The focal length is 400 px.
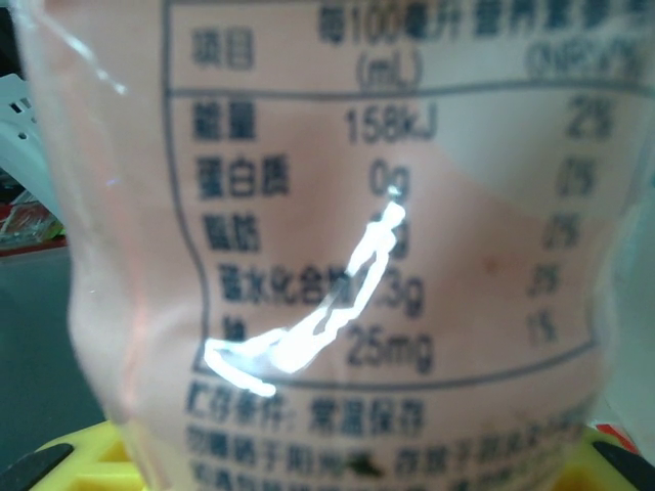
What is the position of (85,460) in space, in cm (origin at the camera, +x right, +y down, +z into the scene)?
(-3.6, 3.2, 6.0)

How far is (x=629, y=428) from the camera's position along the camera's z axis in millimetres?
306

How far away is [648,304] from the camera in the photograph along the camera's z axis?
263 mm

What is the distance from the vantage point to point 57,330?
519 mm

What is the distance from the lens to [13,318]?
0.464 m

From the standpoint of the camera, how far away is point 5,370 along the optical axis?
44.4cm

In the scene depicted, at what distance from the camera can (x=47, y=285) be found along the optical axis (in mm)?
518

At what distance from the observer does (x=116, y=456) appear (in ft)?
0.207

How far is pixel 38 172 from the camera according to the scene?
1.100 ft

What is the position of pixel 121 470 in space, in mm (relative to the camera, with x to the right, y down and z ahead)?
(-30, 32, 58)

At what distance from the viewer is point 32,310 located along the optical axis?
0.489 metres

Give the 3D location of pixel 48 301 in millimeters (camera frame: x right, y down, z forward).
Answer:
(-361, 66, 515)
